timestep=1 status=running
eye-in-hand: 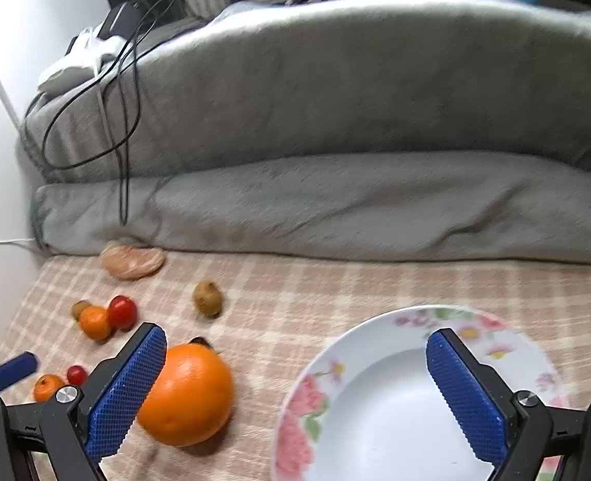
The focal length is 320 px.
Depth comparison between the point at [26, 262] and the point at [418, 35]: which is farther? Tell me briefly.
The point at [26, 262] is further.
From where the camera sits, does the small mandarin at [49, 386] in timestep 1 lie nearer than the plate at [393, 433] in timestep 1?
No
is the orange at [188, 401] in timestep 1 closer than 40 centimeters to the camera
Yes
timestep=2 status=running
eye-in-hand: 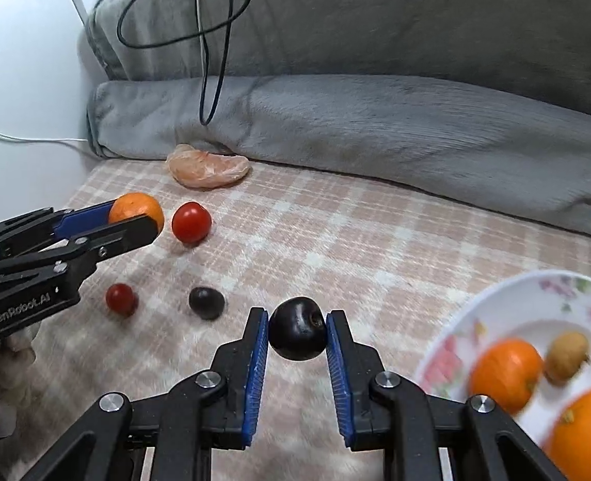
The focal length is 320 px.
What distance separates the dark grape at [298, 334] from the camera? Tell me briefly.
11.0 centimeters.
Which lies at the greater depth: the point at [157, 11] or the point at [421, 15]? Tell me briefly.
The point at [157, 11] is farther.
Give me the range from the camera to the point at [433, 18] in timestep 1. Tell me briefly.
Somewhere near 16.7 centimeters.
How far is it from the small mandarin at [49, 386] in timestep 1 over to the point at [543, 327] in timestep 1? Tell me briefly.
They're about 43.2 centimeters apart.
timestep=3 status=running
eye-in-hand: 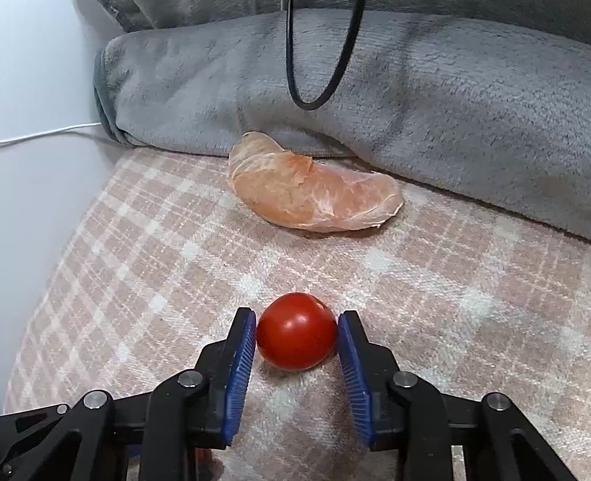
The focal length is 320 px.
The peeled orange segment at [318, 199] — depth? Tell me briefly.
14.0 centimeters.
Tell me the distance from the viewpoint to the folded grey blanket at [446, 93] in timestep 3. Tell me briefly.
Looks like 10.5 centimeters.
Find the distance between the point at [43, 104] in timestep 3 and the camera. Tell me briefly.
Depth: 20.8 centimeters.
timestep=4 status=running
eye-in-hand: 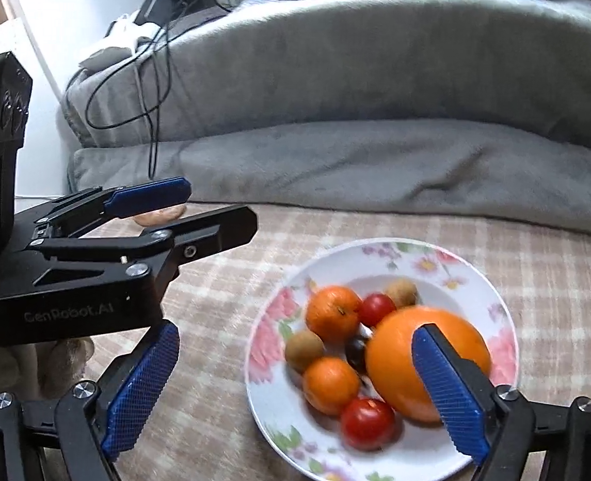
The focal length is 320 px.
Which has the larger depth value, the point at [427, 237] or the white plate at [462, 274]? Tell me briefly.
The point at [427, 237] is further.
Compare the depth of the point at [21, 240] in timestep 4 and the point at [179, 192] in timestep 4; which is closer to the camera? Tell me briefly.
The point at [21, 240] in timestep 4, by the look of it.
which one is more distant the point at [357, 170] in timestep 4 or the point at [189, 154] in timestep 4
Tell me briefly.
The farther one is the point at [189, 154] in timestep 4.
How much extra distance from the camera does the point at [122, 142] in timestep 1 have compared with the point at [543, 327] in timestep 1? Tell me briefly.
7.2 centimeters behind.
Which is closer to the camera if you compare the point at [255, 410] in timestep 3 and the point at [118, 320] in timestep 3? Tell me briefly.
Closer: the point at [255, 410] in timestep 3
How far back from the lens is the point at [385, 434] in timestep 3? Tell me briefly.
The point at [385, 434] in timestep 3 sits about 6.2 centimeters away.
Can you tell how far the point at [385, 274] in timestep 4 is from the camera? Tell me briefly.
It's roughly 23.5 centimeters from the lens.
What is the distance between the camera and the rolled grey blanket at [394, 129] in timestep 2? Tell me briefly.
Somewhere near 21.4 centimeters.
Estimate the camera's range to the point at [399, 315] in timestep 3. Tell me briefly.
12.5 centimeters or so.
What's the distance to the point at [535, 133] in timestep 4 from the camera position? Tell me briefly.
It's roughly 23.3 centimeters from the lens.
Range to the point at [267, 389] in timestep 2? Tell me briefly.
About 17.2 centimeters from the camera.
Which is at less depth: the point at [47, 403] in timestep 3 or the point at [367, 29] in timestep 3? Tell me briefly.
The point at [367, 29] in timestep 3 is closer.
